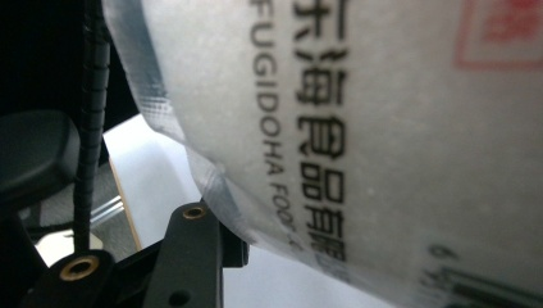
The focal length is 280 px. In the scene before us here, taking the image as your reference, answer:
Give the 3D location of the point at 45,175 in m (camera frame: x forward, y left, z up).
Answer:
(0.153, 0.125, -0.012)

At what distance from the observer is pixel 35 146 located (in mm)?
164

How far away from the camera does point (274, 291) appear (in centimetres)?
16.7

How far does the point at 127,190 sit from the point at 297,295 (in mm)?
173

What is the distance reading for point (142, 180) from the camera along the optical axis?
0.25 metres

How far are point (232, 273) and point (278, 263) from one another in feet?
0.10

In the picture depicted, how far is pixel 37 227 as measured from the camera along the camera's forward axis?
1.05 meters

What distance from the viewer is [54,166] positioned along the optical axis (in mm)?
156

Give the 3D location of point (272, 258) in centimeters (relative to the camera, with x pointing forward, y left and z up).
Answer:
(18.0, -0.1, -6.8)

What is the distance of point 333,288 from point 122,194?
19.2 centimetres

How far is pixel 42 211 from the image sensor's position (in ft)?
3.69

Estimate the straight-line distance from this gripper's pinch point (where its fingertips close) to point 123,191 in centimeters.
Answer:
19.5

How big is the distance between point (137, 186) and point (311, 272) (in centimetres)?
16.8

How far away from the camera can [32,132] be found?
0.571 ft

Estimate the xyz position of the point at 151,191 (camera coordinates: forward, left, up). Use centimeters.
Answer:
(23.8, 10.2, -3.3)

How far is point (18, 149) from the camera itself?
0.16 meters

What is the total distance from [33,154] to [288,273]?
0.17 meters

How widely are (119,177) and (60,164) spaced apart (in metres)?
0.10

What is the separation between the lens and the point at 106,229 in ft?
3.46
